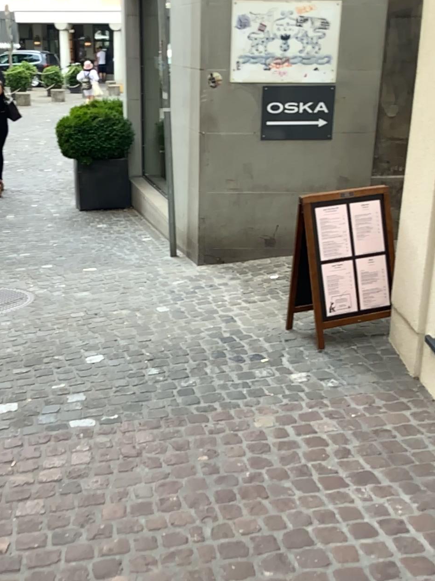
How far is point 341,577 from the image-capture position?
2247 mm

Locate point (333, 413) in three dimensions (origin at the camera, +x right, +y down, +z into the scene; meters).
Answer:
(0.53, 0.56, 3.38)

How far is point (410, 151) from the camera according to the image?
3736mm

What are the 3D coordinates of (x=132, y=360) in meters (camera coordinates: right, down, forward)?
(-0.46, 0.38, 4.01)

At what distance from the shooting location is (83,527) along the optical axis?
2547mm

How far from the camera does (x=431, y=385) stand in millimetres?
3501

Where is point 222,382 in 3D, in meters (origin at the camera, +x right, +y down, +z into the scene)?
(0.03, 0.46, 3.74)

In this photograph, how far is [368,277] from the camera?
4.22 metres

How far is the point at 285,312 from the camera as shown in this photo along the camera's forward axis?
4.38 meters

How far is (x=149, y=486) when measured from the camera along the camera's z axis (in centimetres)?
281

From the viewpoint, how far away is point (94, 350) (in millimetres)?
4159

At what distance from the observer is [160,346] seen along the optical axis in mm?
4188

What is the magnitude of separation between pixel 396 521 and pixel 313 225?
1920 millimetres
